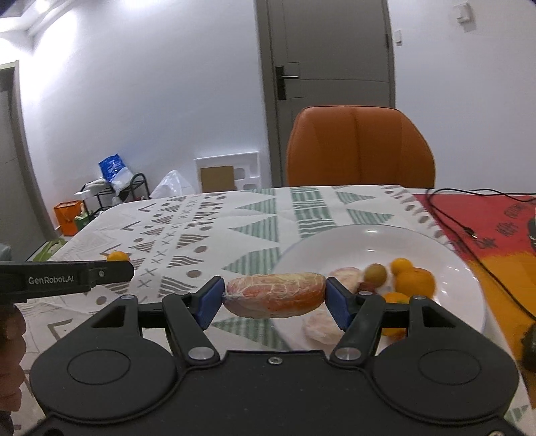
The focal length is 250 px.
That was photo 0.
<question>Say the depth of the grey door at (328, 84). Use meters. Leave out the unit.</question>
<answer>1.424</answer>
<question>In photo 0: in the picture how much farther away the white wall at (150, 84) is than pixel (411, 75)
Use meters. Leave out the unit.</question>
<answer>0.321</answer>
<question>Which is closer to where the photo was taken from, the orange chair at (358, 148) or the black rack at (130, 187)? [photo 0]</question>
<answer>orange chair</answer>
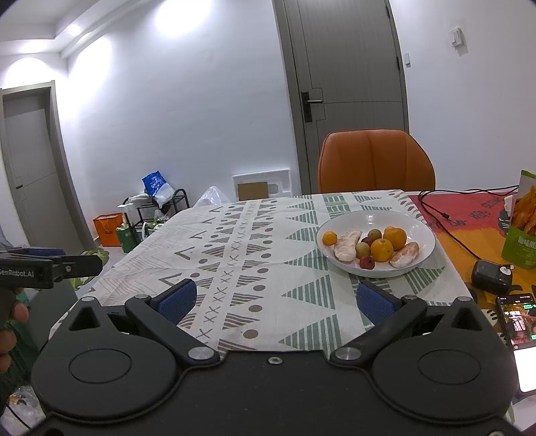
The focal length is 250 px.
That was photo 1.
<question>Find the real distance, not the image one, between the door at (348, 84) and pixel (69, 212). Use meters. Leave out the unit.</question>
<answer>3.030</answer>
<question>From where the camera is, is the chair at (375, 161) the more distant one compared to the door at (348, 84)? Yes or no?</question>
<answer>no</answer>
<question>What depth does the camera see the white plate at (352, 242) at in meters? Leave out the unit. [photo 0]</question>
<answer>0.279</answer>
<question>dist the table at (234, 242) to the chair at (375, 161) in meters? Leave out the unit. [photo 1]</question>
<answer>0.682</answer>
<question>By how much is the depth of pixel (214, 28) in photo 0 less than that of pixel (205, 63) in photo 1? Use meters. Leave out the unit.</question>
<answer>0.375</answer>
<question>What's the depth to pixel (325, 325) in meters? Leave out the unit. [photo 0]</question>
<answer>0.182</answer>
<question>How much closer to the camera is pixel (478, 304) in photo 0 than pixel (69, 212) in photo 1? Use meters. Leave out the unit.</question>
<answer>1.948</answer>
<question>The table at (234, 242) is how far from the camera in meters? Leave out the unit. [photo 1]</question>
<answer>0.510</answer>
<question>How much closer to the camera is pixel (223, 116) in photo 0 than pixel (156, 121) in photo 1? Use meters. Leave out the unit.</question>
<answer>0.311</answer>
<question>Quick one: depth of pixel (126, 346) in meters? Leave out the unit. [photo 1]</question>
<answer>0.052</answer>
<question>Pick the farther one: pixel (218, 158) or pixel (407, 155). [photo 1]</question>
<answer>pixel (218, 158)</answer>
